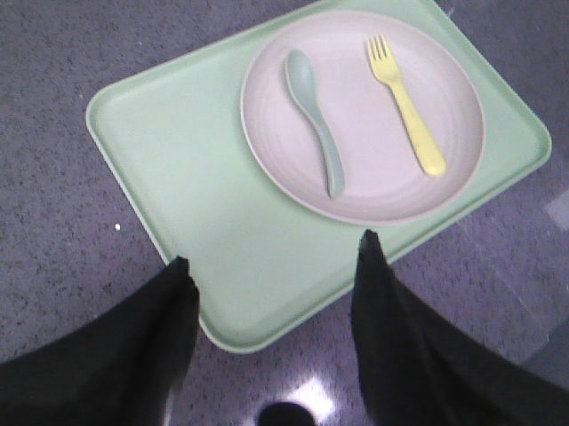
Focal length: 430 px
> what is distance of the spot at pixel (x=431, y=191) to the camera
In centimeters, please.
39.4
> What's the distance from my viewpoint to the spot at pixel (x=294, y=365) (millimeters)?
337
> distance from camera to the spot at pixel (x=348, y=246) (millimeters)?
373
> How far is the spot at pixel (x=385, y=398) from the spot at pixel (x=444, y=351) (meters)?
0.024
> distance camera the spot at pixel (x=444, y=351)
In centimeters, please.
7.6
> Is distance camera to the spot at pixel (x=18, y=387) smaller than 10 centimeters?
yes
